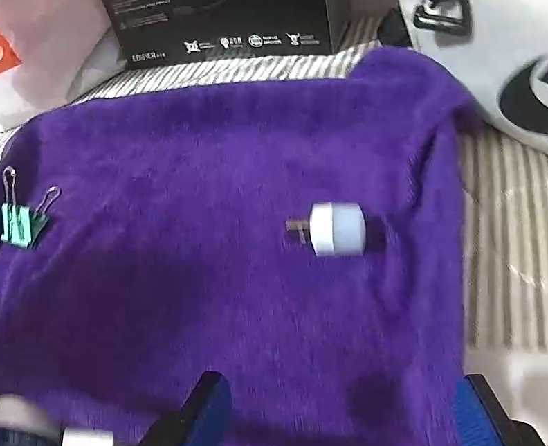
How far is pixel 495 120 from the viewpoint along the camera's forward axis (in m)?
0.22

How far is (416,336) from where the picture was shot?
159 mm

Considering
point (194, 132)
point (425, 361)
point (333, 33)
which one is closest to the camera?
point (425, 361)

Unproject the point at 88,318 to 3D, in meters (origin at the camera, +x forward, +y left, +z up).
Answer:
(0.213, 0.103, -0.048)

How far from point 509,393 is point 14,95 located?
469 millimetres

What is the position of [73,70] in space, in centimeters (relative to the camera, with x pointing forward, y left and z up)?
(37.7, 20.5, 15.5)

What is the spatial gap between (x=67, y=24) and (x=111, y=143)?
0.15 meters

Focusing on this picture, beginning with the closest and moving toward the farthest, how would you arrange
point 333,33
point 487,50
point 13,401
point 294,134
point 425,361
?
point 425,361, point 13,401, point 487,50, point 294,134, point 333,33

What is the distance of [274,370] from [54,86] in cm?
36.5

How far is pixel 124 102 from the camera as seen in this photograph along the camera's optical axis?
11.50 inches

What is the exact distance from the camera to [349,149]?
0.24m

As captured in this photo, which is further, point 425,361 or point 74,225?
point 74,225

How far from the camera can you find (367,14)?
0.38m

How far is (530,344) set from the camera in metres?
0.15

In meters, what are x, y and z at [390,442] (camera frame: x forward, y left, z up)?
(0.138, -0.041, -0.081)

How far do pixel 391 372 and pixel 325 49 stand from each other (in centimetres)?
27.3

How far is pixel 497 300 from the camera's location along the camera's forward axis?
0.560 feet

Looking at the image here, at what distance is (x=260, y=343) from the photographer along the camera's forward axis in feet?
0.59

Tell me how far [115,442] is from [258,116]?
0.20m

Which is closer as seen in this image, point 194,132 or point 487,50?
point 487,50

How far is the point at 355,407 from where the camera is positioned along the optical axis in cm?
15.2

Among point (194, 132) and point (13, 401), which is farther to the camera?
point (194, 132)

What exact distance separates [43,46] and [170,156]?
0.20 meters
